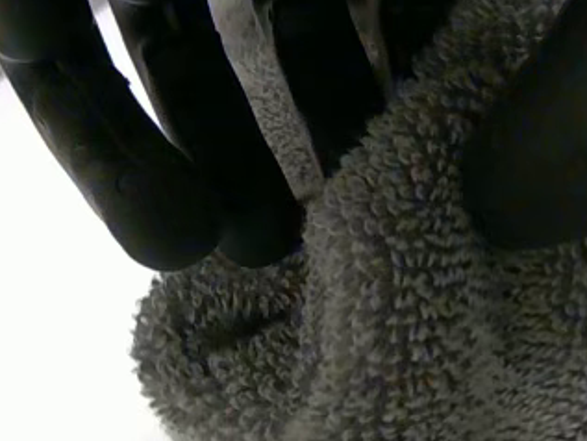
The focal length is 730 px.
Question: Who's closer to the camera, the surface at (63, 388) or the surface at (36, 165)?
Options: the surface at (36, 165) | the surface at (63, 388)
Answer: the surface at (63, 388)

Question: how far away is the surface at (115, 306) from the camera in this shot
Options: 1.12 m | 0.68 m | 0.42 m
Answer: 0.42 m

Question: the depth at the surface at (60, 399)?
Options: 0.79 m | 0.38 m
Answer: 0.38 m

